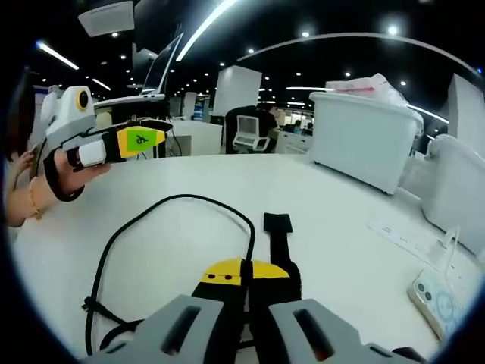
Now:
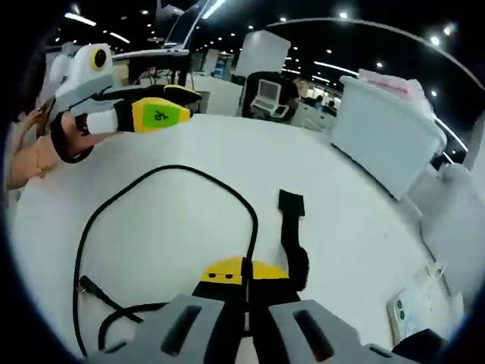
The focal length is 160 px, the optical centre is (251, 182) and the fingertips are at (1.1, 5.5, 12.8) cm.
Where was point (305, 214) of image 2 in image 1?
[292, 231]
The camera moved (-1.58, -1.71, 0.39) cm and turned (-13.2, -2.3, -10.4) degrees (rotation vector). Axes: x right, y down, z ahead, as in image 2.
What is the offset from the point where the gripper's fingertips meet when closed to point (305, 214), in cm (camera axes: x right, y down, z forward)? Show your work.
In image 1: (292, 231)
Lens distortion: small
With the camera's turn undone = (292, 231) rotated by (13.2, 2.3, 10.4) degrees = (291, 200)
Parallax in x = 291 − 305 = -14 px
Pixels from centre = 291 − 251 = 40 px
Depth = (focal length × move right − pixels from centre × move ahead) ÷ parallax = (160 × (-1.58) − 40 × 0.39) ÷ (-14) = (-252.8 − 15.6) ÷ (-14) = -268.4 ÷ (-14) = 19.2 cm
Right of the camera ≈ 6.8 cm
Down from the camera ≈ 4.1 cm
Offset = (right, down, depth) − fingertips = (6.8, 4.1, 19.2) − (1.1, 5.5, 12.8) = (5.7, -1.4, 6.4) cm
Between the fingers? no
